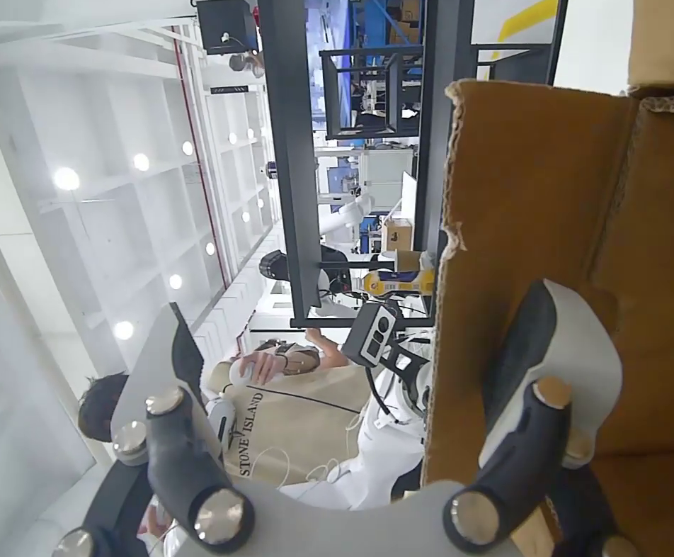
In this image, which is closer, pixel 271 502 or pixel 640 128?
pixel 271 502

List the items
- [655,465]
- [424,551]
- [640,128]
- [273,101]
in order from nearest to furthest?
[424,551]
[640,128]
[655,465]
[273,101]

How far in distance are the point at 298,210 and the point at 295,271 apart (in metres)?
0.137

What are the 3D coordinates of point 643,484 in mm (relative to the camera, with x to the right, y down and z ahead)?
(199, 135, 198)

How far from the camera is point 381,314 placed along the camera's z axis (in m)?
0.367

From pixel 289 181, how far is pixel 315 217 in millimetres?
278

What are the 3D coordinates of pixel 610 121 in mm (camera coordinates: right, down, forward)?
(114, -65, 127)

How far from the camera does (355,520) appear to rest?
64 millimetres

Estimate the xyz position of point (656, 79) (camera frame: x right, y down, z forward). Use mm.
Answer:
(117, -73, 106)

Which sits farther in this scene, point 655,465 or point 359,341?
point 359,341

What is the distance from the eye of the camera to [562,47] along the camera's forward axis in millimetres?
414

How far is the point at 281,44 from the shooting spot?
24.31 inches

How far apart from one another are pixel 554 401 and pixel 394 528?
0.040 m

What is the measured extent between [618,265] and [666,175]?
0.150ft

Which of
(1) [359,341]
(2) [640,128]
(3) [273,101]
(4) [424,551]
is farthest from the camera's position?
(3) [273,101]

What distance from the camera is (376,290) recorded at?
801 millimetres

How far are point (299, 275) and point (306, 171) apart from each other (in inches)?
9.98

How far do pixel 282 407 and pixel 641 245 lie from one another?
0.872m

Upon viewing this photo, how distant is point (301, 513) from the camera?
2.58 inches

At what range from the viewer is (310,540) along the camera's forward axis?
0.206 feet

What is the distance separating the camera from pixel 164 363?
0.101m

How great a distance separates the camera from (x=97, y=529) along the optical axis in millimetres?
71

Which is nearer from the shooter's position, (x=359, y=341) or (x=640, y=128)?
(x=640, y=128)
